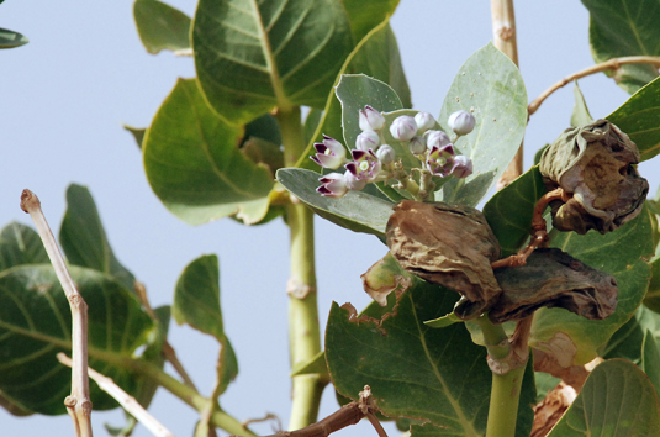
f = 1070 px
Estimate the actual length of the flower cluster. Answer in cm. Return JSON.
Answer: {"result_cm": 8.8}
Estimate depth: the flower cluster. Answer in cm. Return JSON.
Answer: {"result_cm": 59.0}
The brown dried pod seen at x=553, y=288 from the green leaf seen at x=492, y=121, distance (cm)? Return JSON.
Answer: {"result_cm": 13.6}
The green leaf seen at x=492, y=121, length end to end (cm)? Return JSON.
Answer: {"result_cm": 9.6}
